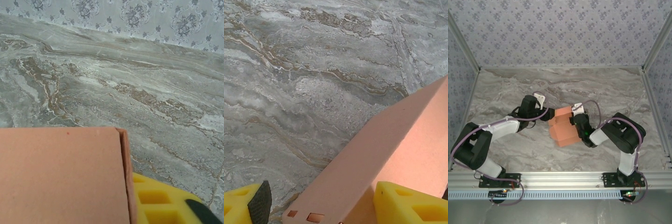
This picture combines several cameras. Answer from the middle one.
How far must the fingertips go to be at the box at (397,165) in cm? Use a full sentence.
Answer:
The box at (397,165) sits 4.5 cm from the gripper's fingertips.
